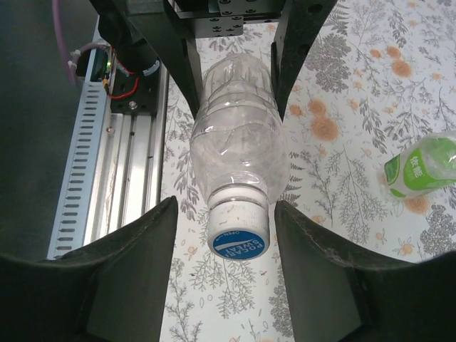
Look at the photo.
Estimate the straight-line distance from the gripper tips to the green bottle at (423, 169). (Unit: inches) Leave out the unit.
11.9

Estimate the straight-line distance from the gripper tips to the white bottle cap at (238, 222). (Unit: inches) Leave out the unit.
0.9

